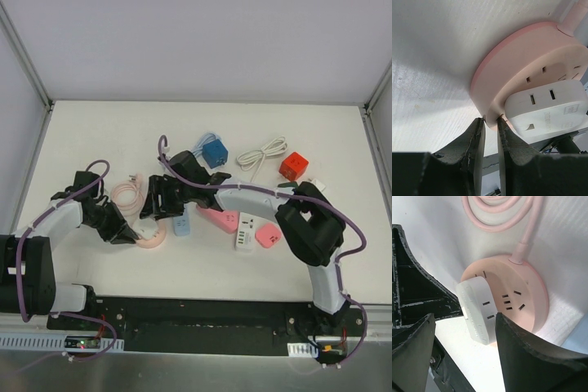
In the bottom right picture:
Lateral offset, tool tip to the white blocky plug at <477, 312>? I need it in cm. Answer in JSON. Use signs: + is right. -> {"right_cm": 1.2}
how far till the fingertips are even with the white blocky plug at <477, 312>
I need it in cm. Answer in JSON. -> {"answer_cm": 0.9}
